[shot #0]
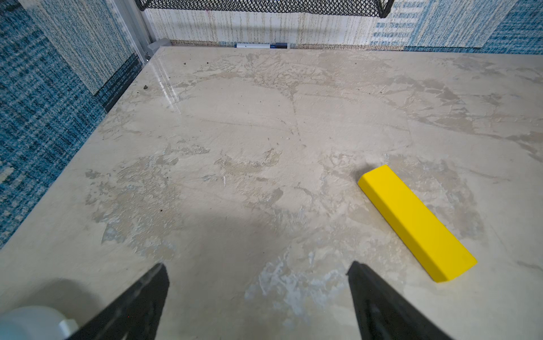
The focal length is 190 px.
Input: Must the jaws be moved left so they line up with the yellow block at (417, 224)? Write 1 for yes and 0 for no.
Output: 0
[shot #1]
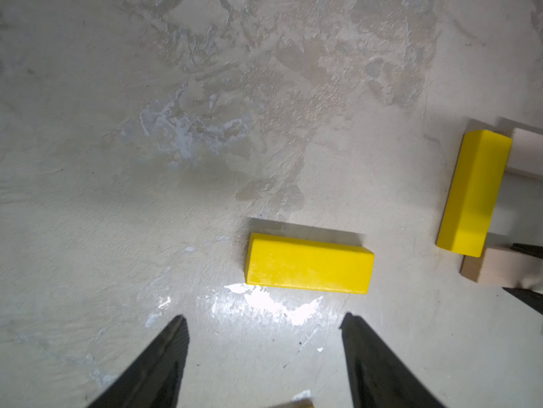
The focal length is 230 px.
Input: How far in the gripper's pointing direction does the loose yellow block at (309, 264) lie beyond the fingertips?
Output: It's 59 mm.
